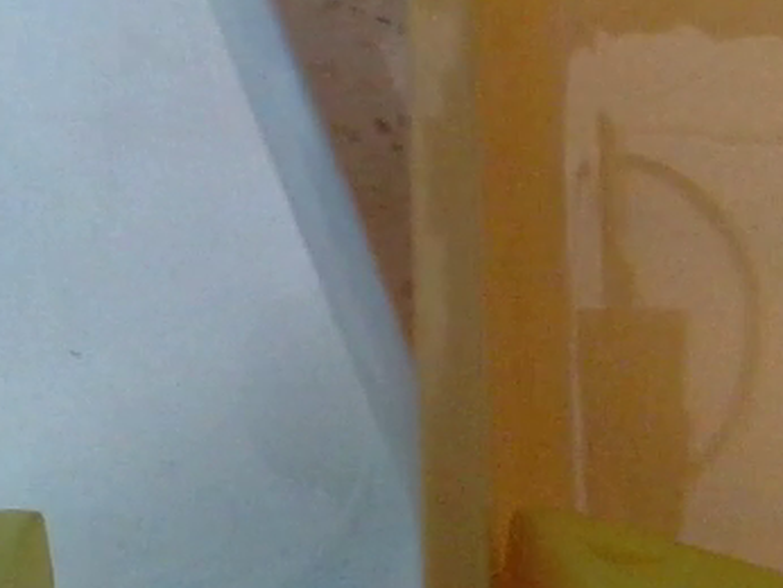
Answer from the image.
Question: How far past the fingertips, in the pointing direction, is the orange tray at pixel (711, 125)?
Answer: Moving straight along its axis, the tool tip reaches the level of the orange tray at pixel (711, 125) after 0.05 m.

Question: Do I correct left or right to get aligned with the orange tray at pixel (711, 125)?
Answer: From the hand's current position, the orange tray at pixel (711, 125) is to the right.

